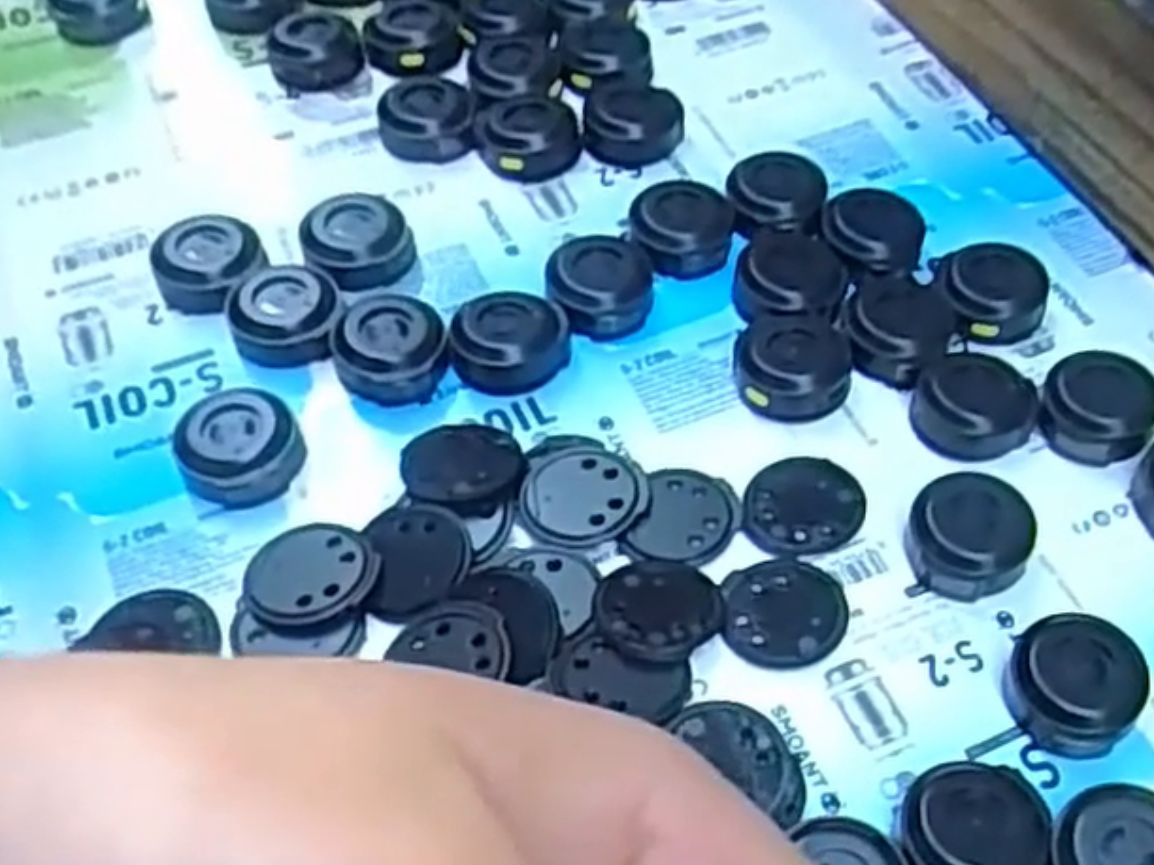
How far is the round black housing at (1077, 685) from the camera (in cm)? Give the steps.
Edges: (1077, 613), (1077, 758)
Physical size: about 3.2 cm
Size in the image = 758 - 613 = 145 px
Focal length: about 1240 px
Depth = focal length * physical size / size in the image = 1240 * 3.2 / 145 = 27.4 cm
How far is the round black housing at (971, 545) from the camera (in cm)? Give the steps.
Edges: (905, 537), (1036, 537)
Physical size: about 3.1 cm
Size in the image = 1036 - 905 = 131 px
Depth = focal length * physical size / size in the image = 1240 * 3.1 / 131 = 29.3 cm
